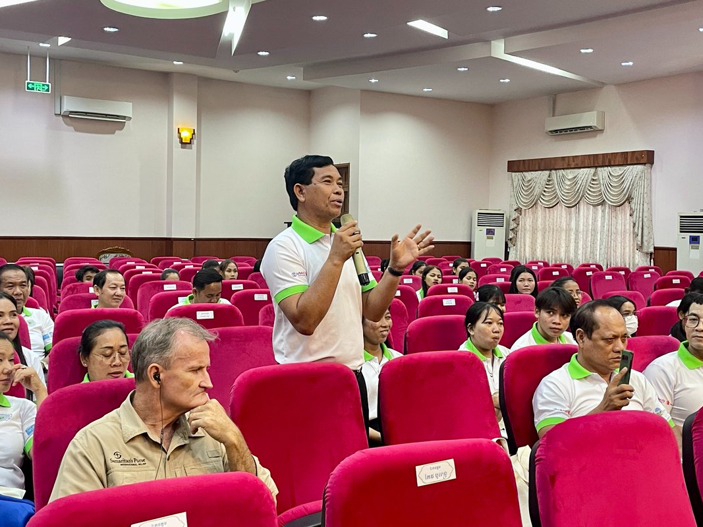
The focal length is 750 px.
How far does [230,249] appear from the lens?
51.4 feet

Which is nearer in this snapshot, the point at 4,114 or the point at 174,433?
the point at 174,433

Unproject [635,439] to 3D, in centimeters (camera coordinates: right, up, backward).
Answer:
(77, -48, -206)

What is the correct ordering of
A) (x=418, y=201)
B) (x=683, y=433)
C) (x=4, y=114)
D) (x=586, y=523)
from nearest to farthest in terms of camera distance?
(x=586, y=523)
(x=683, y=433)
(x=4, y=114)
(x=418, y=201)

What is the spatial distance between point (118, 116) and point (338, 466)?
45.2 feet

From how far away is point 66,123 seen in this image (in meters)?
14.0

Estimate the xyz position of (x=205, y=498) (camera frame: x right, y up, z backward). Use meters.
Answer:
(-0.29, -0.46, -1.47)

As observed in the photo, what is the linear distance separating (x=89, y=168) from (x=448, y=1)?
844cm

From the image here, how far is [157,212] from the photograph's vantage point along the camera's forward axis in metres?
15.0

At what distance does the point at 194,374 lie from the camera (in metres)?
1.99

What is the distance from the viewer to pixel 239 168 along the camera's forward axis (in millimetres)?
15737

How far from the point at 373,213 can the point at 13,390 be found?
482 inches

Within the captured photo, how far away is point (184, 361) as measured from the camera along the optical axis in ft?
6.52

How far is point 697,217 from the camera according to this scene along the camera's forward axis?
13012 mm

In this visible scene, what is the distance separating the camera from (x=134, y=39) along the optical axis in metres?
10.5

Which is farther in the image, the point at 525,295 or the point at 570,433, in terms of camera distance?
the point at 525,295

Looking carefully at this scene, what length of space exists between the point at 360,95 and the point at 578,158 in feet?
14.8

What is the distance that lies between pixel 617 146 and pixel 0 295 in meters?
12.7

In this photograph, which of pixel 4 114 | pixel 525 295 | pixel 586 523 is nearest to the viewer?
pixel 586 523

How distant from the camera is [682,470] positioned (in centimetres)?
220

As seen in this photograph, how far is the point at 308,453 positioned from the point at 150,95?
13397 millimetres

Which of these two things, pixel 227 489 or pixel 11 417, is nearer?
pixel 227 489

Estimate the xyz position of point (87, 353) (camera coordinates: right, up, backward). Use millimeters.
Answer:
(-1159, -396, -3267)
